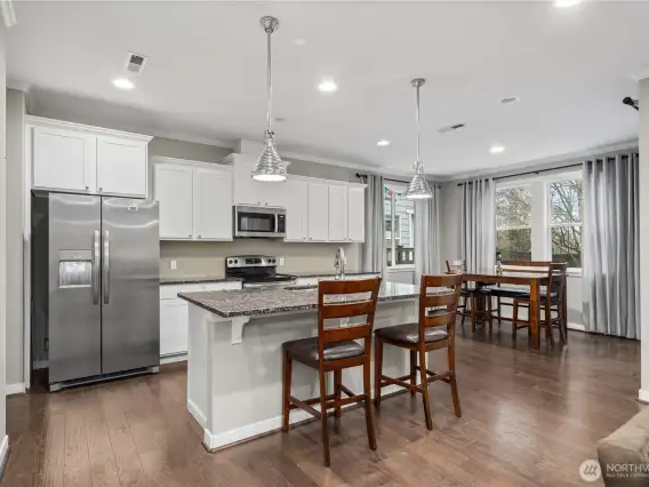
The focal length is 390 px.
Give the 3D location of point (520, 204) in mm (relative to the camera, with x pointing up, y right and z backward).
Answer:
(686, 3402, -6863)

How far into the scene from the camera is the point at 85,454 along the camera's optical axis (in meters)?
2.37

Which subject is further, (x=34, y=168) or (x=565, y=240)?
(x=565, y=240)

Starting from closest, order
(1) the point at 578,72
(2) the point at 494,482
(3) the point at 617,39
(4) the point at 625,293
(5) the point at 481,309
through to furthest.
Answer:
1. (2) the point at 494,482
2. (3) the point at 617,39
3. (1) the point at 578,72
4. (4) the point at 625,293
5. (5) the point at 481,309

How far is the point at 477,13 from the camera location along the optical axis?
238 centimetres

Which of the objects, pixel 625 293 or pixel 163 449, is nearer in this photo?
pixel 163 449

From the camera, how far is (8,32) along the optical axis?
8.29ft

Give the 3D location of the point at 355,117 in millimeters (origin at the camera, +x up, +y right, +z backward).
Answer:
(1374, 341, -4271)

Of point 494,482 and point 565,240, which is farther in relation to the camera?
point 565,240

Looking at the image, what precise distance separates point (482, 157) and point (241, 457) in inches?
214

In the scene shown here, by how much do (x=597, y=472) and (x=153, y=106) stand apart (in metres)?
4.48

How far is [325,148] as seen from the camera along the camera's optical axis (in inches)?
218

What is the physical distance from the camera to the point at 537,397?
330 cm

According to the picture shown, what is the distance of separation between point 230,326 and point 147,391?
5.00ft

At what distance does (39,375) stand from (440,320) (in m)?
3.87

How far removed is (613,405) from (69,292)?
15.3ft

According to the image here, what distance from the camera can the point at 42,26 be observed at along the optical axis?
249cm

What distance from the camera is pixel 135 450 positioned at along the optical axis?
2405 mm

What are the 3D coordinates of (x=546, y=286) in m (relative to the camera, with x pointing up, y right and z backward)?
(-0.57, 2.94, -5.23)

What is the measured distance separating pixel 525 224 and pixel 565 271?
1.65m

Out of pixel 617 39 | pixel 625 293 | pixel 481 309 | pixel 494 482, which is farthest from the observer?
pixel 481 309

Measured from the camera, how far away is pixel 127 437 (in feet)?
8.46

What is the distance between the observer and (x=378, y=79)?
3312 mm
